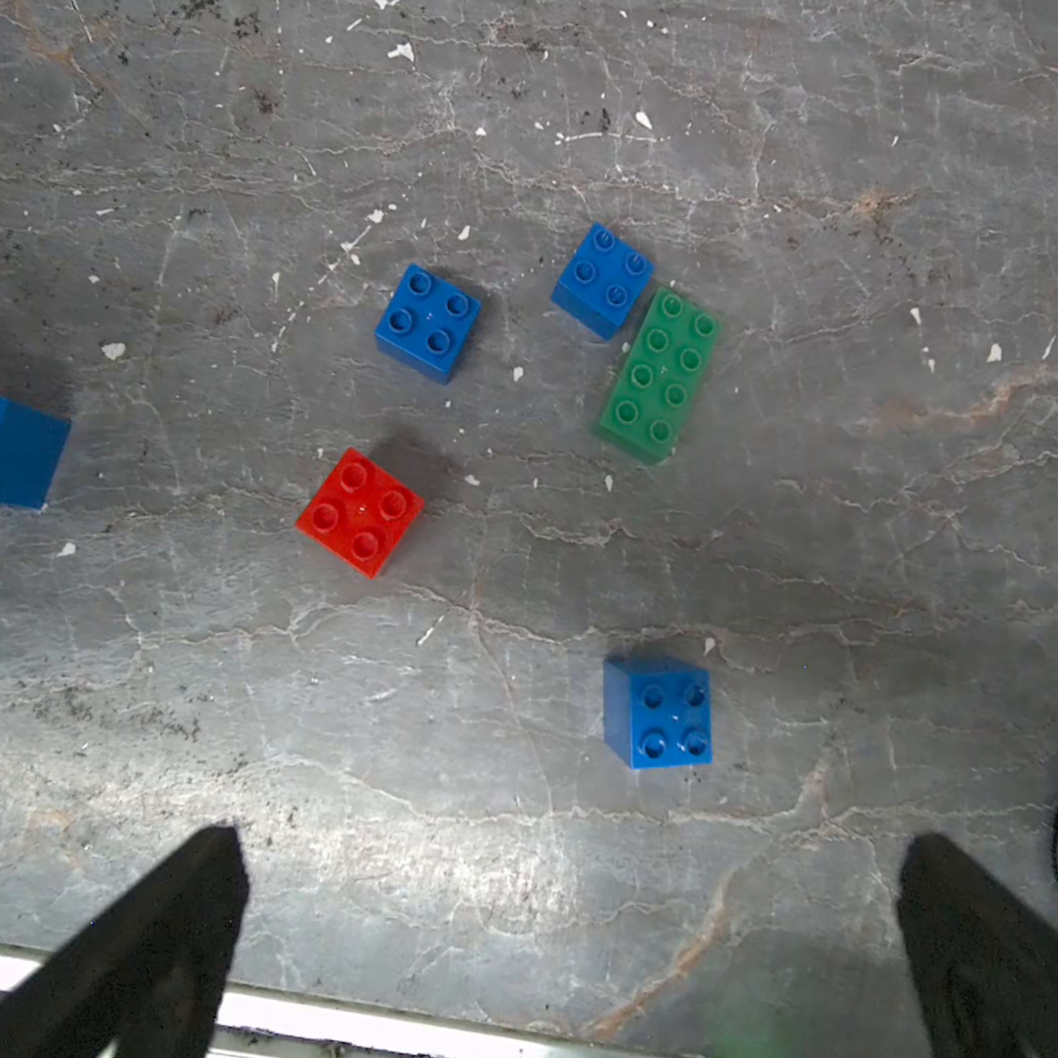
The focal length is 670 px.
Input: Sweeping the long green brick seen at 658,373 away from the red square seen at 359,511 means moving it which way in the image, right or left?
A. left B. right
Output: B
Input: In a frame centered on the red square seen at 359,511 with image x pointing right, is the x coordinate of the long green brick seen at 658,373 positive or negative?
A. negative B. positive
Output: B
